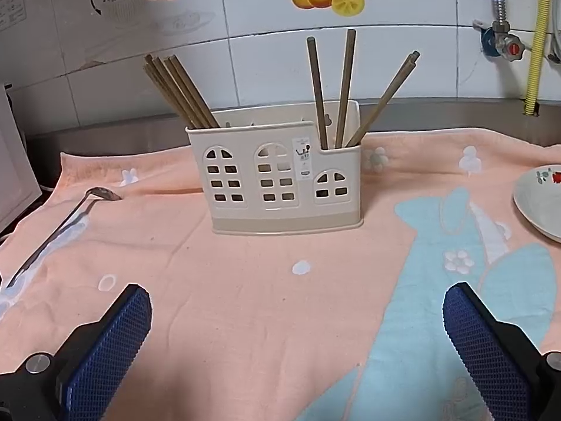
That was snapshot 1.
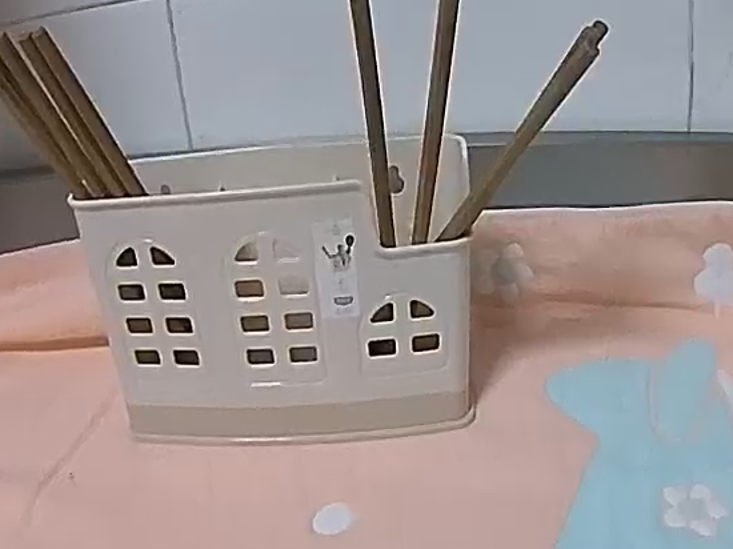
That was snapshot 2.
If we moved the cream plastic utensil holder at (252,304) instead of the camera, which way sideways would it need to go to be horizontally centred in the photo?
right
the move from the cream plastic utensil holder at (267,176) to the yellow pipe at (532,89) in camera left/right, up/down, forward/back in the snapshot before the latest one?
38.6 cm right; 13.4 cm up; 3.7 cm forward
